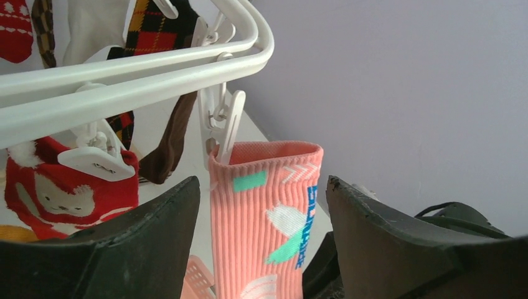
Along the horizontal axis of the image, is the red sock at pixel <68, 193> left or right of the white clip at pixel <221, 121>?
Answer:
left
Would a robot that picked up the dark brown sock at pixel <165, 149> and carried it to the red sock at pixel <68, 193> need to move it farther from the camera or closer to the camera?
Answer:
closer
Looking from the white clip at pixel <221, 121> in the image, is the red sock at pixel <68, 193> up or down?
Answer:
down
The white clip at pixel <221, 121> is the target. Does the dark brown sock at pixel <165, 149> need to go farther from the camera or closer to it to reach it? Answer with one word.
Answer:
closer
Which side of the dark brown sock at pixel <165, 149> are the gripper jaws on in the image, right or left?
Answer:
right
